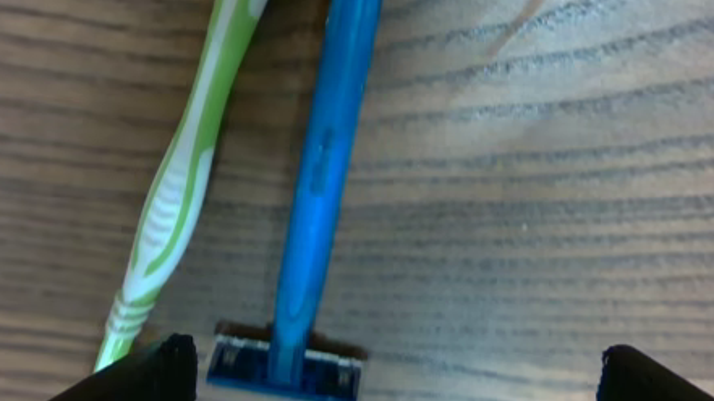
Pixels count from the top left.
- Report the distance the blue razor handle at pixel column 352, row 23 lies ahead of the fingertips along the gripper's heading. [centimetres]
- 4.3 cm
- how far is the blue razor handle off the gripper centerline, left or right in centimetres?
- 0.8 cm to the left
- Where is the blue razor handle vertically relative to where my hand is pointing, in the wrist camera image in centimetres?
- 5.3 cm up
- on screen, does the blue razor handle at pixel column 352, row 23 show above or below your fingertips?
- above
